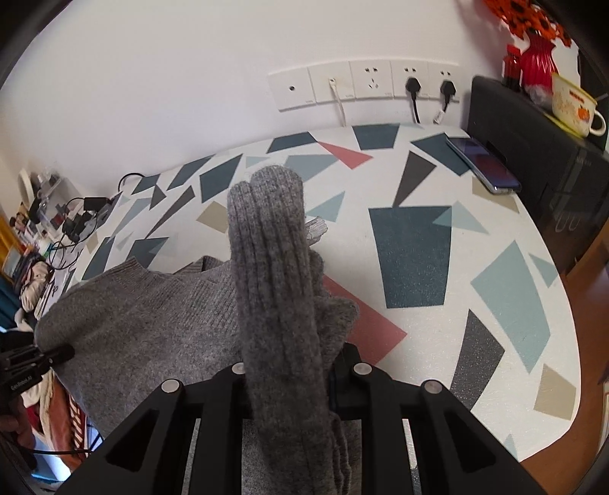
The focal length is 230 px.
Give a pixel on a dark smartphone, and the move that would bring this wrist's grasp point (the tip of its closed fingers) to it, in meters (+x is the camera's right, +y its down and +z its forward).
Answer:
[483,164], offset (0.292, -0.186, 0.138)

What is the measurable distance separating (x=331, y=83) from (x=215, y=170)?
304 millimetres

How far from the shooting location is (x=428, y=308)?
7.53 inches

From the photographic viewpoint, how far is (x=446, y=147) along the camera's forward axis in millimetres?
327

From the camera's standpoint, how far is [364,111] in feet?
1.358

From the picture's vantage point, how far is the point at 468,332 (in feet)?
0.543

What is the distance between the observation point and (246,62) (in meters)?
0.342

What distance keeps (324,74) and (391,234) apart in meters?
0.360

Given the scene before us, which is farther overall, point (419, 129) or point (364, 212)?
point (419, 129)

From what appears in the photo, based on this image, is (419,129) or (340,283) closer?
(340,283)

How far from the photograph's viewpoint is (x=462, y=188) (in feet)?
0.866

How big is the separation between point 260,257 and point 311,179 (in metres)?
0.295

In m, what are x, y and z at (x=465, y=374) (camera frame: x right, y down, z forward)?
(0.142, 0.101, 0.146)

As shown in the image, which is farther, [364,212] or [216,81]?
[216,81]

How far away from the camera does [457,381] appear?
0.477 feet

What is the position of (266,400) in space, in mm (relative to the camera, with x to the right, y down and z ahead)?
(-11, 44, 61)

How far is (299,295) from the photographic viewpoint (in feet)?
0.238

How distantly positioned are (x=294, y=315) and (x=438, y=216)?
25.5 cm
